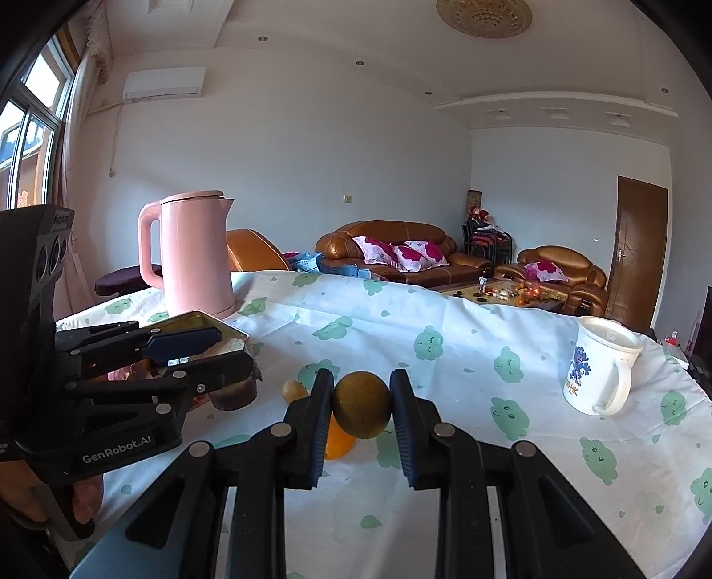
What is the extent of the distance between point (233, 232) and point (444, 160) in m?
3.56

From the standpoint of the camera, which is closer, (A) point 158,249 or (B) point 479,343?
(B) point 479,343

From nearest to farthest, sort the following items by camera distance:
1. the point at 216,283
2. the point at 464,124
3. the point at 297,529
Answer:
the point at 297,529 → the point at 216,283 → the point at 464,124

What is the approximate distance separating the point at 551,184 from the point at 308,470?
4.57 metres

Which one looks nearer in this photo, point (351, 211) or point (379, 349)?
point (379, 349)

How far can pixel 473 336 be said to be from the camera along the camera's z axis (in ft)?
1.22

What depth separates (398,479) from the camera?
6.90 inches

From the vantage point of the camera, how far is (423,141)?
336.8 centimetres

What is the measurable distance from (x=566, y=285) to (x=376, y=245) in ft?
7.69

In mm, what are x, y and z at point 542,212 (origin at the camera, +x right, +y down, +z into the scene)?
(2778, -1429, 3288)

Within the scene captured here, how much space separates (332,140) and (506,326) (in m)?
2.97

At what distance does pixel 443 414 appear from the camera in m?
0.25

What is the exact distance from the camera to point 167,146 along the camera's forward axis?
1664mm

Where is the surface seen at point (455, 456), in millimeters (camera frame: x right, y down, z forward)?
(27, 42, 65)

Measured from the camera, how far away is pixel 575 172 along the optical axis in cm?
269.1

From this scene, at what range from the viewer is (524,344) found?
33.9 cm

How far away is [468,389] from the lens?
0.937 feet
